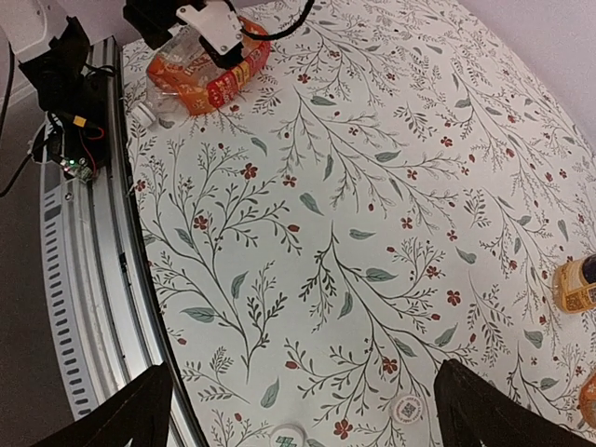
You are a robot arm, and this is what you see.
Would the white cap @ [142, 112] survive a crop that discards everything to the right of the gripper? Yes
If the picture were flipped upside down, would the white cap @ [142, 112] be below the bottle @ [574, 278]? Yes
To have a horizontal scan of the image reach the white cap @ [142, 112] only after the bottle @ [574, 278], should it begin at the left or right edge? Right
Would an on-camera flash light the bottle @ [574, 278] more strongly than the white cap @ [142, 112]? Yes
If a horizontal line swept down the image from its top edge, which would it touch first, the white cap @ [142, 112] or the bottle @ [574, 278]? The white cap
